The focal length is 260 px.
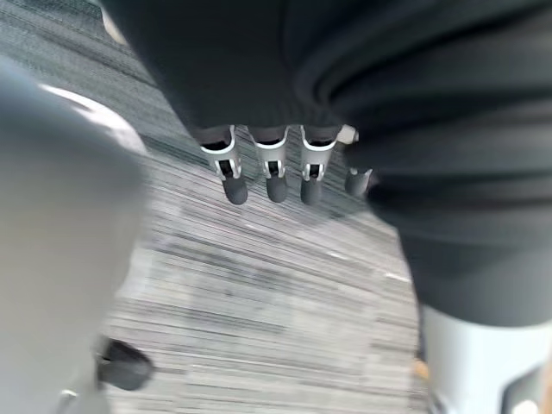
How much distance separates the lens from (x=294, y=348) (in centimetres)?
62.3

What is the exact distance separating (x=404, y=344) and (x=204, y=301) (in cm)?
59.3

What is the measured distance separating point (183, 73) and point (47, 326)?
3.71 inches

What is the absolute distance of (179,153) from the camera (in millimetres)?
505

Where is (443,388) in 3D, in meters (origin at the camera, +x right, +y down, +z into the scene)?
(0.046, 0.050, 0.075)

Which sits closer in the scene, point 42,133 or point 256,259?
point 42,133

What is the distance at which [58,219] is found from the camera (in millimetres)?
84

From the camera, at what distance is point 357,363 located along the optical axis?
2.294ft

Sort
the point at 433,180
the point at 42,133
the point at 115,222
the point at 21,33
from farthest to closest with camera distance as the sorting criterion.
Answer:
the point at 21,33
the point at 115,222
the point at 42,133
the point at 433,180

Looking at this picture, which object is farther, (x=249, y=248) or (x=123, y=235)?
(x=249, y=248)

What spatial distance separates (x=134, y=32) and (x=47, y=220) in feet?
0.205

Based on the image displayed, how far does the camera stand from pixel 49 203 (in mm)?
82

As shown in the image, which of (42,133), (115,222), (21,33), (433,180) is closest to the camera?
(433,180)

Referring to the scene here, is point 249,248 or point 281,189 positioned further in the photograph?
point 249,248

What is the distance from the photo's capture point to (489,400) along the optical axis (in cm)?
7.0

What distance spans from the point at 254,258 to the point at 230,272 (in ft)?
0.193

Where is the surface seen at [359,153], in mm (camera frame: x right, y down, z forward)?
(19, -15, 66)

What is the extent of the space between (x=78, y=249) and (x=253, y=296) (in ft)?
1.685

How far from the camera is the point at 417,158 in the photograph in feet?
0.176

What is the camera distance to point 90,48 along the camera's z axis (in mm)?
446

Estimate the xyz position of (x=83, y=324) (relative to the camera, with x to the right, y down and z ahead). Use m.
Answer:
(-0.077, 0.042, 0.101)

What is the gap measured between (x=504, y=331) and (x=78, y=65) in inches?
24.33

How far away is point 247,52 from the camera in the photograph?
0.064 metres
